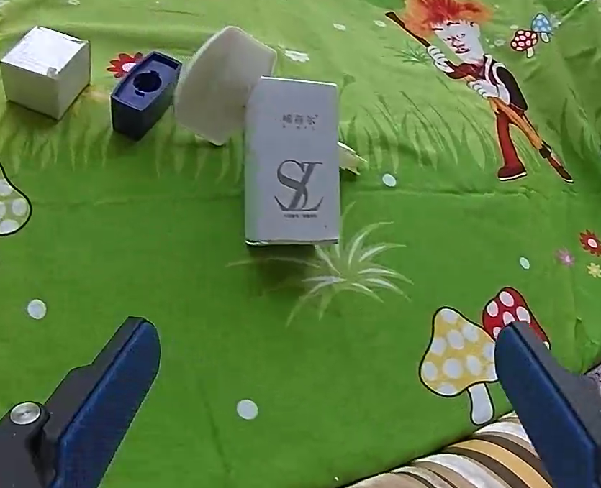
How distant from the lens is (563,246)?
1.071 ft

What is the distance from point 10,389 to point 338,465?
160mm

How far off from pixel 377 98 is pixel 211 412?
0.260m

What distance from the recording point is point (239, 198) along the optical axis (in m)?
0.253

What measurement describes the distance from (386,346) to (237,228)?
0.344 ft

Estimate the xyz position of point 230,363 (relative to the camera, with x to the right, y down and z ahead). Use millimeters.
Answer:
(-34, 58, 209)

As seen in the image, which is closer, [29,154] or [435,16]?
[29,154]

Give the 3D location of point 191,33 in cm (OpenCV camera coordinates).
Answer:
(-8.4, -15.6, 30.1)

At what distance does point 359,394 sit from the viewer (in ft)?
0.727

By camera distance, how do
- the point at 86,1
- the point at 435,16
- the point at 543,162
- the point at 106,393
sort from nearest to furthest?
1. the point at 106,393
2. the point at 86,1
3. the point at 543,162
4. the point at 435,16

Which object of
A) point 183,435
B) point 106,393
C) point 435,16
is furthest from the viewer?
point 435,16

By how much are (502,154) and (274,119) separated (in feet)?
0.786

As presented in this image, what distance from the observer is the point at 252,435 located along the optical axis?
196 millimetres

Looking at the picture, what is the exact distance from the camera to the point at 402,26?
0.400m

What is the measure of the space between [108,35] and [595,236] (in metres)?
0.447

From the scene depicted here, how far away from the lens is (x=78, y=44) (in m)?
0.221

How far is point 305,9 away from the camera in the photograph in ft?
1.192

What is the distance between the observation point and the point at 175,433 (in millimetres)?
185

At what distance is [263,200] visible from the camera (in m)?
0.210

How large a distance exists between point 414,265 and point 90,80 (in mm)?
241

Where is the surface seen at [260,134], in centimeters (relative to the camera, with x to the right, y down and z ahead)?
(-1.9, -5.2, 20.9)

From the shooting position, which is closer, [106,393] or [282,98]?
[106,393]

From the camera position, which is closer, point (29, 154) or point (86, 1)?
point (29, 154)
